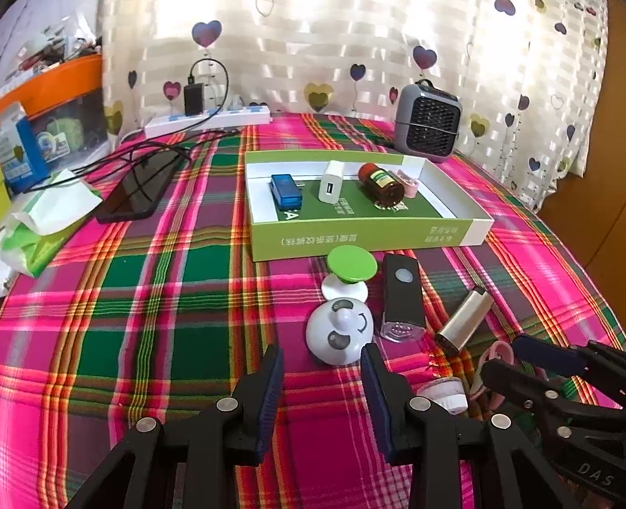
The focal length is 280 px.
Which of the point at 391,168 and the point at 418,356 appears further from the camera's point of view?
the point at 391,168

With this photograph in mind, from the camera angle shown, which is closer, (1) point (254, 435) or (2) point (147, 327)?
(1) point (254, 435)

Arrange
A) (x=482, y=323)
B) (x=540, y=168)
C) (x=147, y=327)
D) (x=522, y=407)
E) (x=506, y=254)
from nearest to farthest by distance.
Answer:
(x=522, y=407)
(x=147, y=327)
(x=482, y=323)
(x=506, y=254)
(x=540, y=168)

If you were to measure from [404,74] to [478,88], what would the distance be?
0.238m

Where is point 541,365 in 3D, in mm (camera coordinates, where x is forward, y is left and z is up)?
(126, -155, -70)

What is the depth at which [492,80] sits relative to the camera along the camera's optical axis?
0.539 metres

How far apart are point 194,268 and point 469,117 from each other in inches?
32.32

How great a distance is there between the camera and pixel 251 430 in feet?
0.215

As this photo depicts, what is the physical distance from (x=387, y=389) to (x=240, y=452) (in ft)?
0.168

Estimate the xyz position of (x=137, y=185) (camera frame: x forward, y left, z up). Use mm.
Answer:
(274, 209, 88)

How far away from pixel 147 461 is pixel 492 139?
95.6 centimetres

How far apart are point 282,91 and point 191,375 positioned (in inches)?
23.82

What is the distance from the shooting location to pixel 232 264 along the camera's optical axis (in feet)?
0.672

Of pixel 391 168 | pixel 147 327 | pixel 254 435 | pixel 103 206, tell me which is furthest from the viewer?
pixel 391 168

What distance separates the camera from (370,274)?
170mm

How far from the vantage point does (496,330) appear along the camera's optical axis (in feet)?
0.588

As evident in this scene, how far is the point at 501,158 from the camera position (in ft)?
2.266

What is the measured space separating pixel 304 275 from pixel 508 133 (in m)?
0.841

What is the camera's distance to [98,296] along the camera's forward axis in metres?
0.166

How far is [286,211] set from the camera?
26.0 centimetres

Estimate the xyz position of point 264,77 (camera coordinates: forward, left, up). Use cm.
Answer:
(51.3, 10.7, 39.6)

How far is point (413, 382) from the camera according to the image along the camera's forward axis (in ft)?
0.476

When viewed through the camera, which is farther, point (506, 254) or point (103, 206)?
point (506, 254)
